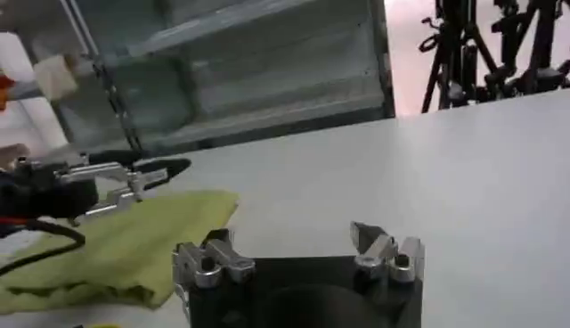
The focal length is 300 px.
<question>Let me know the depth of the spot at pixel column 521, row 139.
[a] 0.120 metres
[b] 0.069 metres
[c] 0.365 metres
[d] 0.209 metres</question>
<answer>c</answer>
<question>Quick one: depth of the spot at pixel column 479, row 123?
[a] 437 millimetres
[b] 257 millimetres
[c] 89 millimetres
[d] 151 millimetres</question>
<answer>a</answer>
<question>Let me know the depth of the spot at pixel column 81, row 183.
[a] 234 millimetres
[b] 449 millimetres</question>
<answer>a</answer>
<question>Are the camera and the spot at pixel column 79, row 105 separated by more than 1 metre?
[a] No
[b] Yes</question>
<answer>b</answer>
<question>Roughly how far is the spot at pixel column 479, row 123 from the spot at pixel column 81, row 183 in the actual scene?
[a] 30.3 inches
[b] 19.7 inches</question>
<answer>b</answer>
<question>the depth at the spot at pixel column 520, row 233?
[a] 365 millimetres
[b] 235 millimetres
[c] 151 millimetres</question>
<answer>b</answer>
